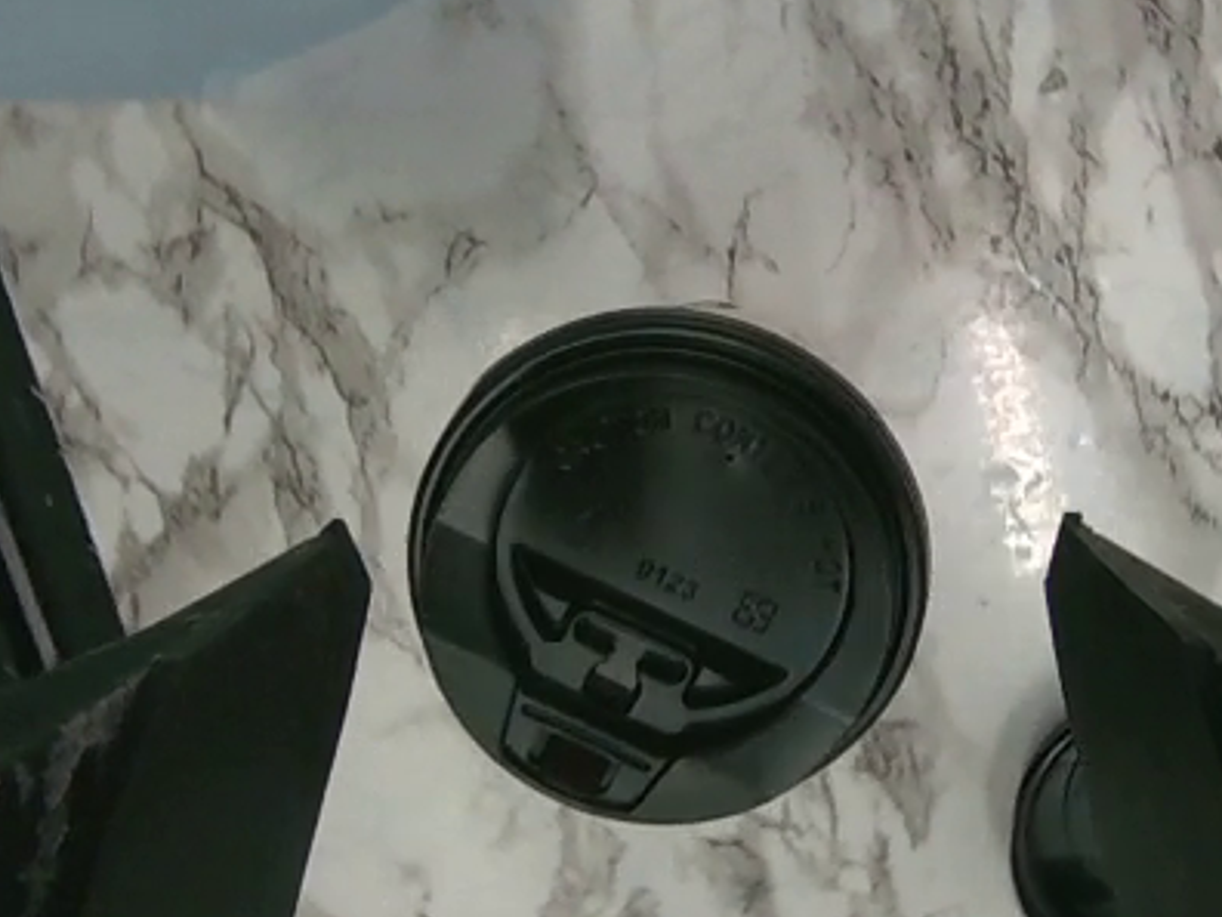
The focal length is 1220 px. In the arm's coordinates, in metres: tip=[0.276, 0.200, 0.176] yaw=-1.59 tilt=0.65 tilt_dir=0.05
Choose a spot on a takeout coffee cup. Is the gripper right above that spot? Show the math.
Takeout coffee cup: pixel (671, 563)
Where the gripper would land: (728, 462)
Offset right in the image ≈ -0.010 m
Offset up in the image ≈ -0.016 m
Image right, in the arm's axes = (cos(yaw), sin(yaw)) = (cos(-1.59), sin(-1.59)) = (-0.019, -1.000)
Image up, in the arm's axes = (-sin(yaw), cos(yaw)) = (1.000, -0.019)
Move = offset right × image right + offset up × image up = -0.010 × (-0.019, -1.000) + (-0.016) × (1.000, -0.019) = (-0.016, 0.010) m
Goal = tip + move = (0.276, 0.200) + (-0.016, 0.010) = (0.260, 0.210) m
Length of the move = √((-0.016)² + 0.010²) = 0.019 m
Lined up (within 0.02 m)? 0.019 < 0.02, so yes
